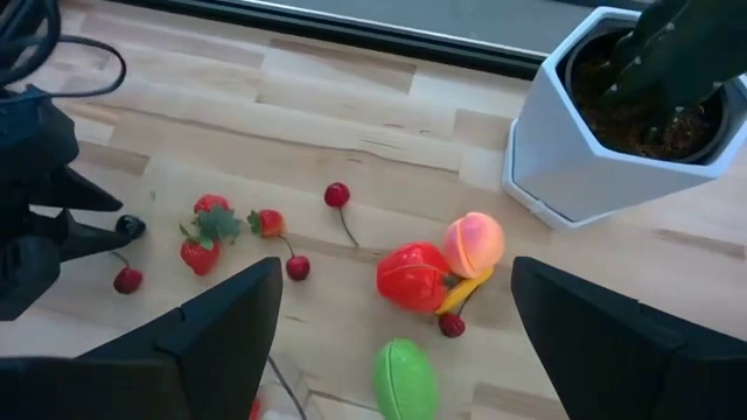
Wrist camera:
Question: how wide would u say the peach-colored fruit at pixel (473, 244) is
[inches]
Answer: The peach-colored fruit at pixel (473, 244) is approximately 2.2 inches in width.

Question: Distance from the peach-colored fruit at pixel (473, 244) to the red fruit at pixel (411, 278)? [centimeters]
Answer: Straight-line distance, the red fruit at pixel (411, 278) to the peach-colored fruit at pixel (473, 244): 6.2 centimeters.

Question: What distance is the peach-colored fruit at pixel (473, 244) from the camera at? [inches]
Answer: In camera coordinates, the peach-colored fruit at pixel (473, 244) has a depth of 12.7 inches.

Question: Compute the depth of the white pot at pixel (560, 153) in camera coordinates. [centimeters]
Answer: The camera sees the white pot at pixel (560, 153) at a depth of 27.3 centimeters.

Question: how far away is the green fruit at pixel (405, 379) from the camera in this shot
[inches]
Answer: Measured from the camera, the green fruit at pixel (405, 379) is 11.3 inches away.

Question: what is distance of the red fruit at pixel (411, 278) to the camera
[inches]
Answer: The red fruit at pixel (411, 278) lies at roughly 12.1 inches from the camera.

